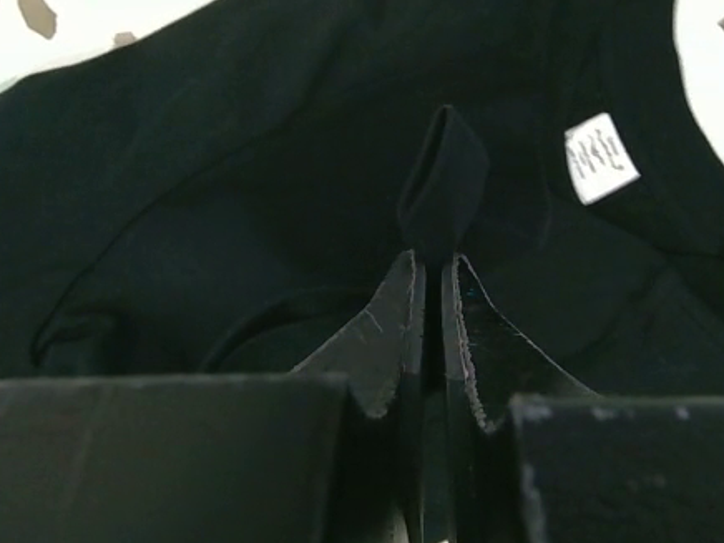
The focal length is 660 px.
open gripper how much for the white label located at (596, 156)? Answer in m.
That'd be about 0.024 metres.
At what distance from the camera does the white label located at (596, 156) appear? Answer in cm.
Maybe 27.0 centimetres.
